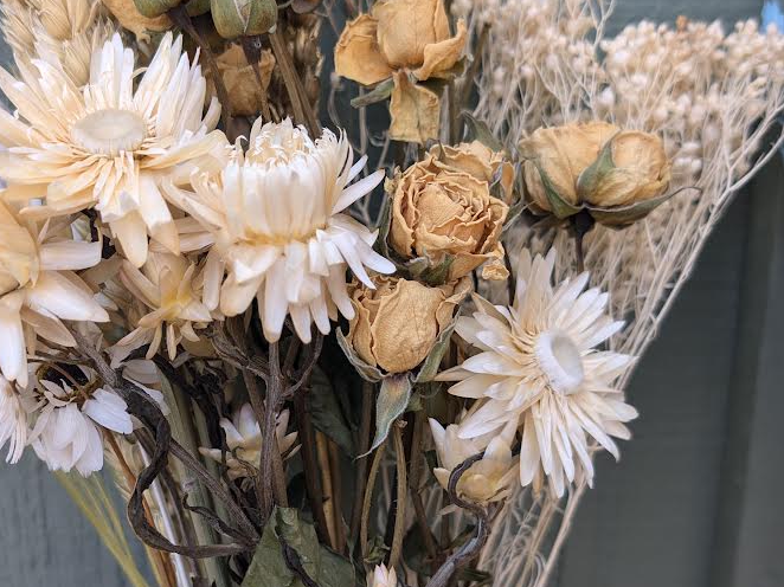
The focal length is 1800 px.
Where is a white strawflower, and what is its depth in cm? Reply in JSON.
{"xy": [544, 374], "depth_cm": 31.1}
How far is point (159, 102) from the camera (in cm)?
29.5
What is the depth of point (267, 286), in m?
0.295
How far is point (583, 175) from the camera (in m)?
0.313
